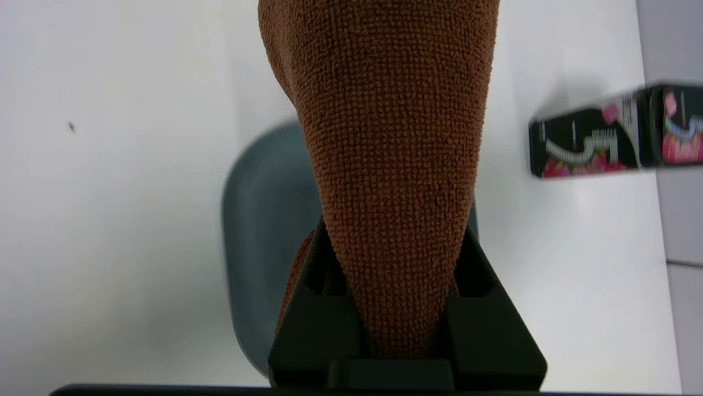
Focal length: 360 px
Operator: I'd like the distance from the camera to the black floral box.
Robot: I'd estimate 7.0 in.
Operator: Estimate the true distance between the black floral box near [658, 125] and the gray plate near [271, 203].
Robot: Approximately 8.0 in.
